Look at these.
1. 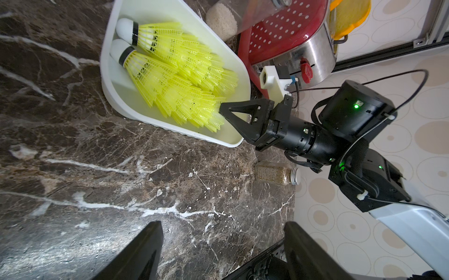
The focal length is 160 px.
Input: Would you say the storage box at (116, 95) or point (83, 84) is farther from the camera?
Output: Point (83, 84).
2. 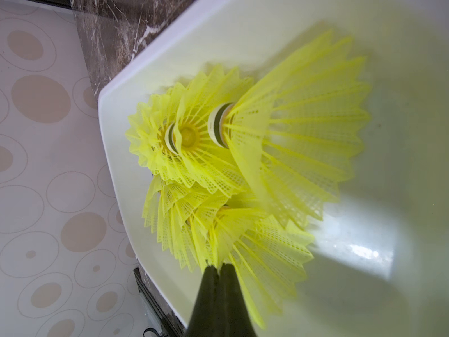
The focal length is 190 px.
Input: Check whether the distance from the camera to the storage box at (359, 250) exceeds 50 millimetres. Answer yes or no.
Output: Yes.
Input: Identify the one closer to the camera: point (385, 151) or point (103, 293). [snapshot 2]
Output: Point (385, 151).
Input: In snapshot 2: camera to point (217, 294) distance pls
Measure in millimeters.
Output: 75 millimetres.
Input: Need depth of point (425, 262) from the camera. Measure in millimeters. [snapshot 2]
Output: 82 millimetres.
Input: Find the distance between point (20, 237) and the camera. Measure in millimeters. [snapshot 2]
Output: 437 millimetres.
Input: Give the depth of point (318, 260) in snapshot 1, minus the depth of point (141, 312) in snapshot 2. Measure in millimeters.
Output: -588 millimetres.
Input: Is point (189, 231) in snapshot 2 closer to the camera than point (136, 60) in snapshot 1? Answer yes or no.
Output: Yes.
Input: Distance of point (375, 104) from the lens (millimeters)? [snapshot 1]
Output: 187 millimetres.
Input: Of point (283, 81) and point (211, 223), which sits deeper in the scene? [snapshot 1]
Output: Point (211, 223).
